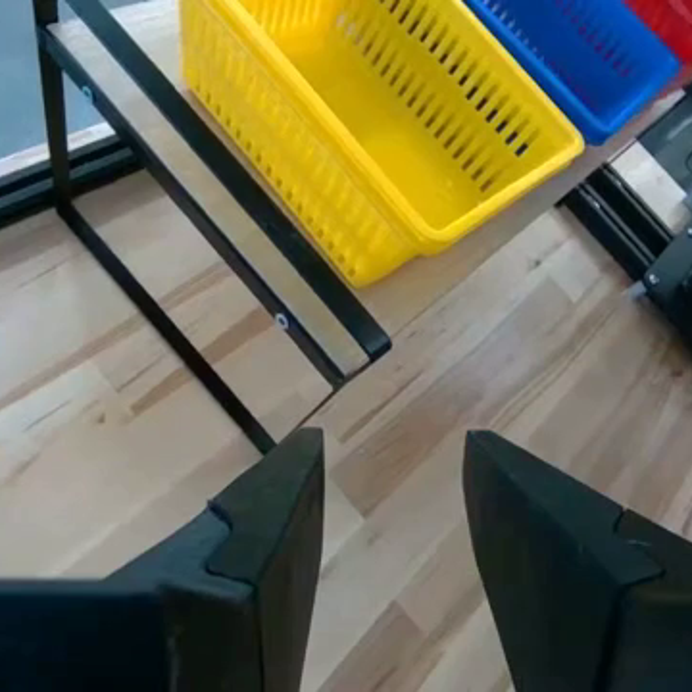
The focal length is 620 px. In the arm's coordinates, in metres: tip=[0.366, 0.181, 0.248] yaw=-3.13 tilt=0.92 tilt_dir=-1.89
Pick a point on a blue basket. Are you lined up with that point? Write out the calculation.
Blue basket: pixel (594, 56)
Spot straight below the gripper: (174, 614)
Offset right in the picture ~ 0.191 m
Offset up in the picture ~ 0.313 m
Picture right, in the arm's axes = (cos(yaw), sin(yaw)) = (cos(-3.13), sin(-3.13)) = (-1.000, -0.012)
Picture up, in the arm's axes = (-sin(yaw), cos(yaw)) = (0.012, -1.000)
Move = offset right * picture right + offset up * picture up = 0.191 * (-1.000, -0.012) + 0.313 * (0.012, -1.000) = (-0.187, -0.315) m
New position = tip + move = (0.366, 0.181) + (-0.187, -0.315) = (0.179, -0.134) m
Distance to move = sqrt((-0.187)**2 + (-0.315)**2) = 0.366 m
Lined up (within 0.02 m)? 0.366 >= 0.02, so no
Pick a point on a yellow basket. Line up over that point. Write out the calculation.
Yellow basket: pixel (396, 127)
Spot straight below the gripper: (174, 614)
Offset right in the picture ~ 0.056 m
Offset up in the picture ~ 0.210 m
Picture right, in the arm's axes = (cos(yaw), sin(yaw)) = (cos(-3.13), sin(-3.13)) = (-1.000, -0.012)
Picture up, in the arm's axes = (-sin(yaw), cos(yaw)) = (0.012, -1.000)
Move = offset right * picture right + offset up * picture up = 0.056 * (-1.000, -0.012) + 0.210 * (0.012, -1.000) = (-0.053, -0.211) m
New position = tip + move = (0.366, 0.181) + (-0.053, -0.211) = (0.313, -0.030) m
Distance to move = sqrt((-0.053)**2 + (-0.211)**2) = 0.218 m
Lined up already (within 0.02 m)? 0.218 >= 0.02, so no
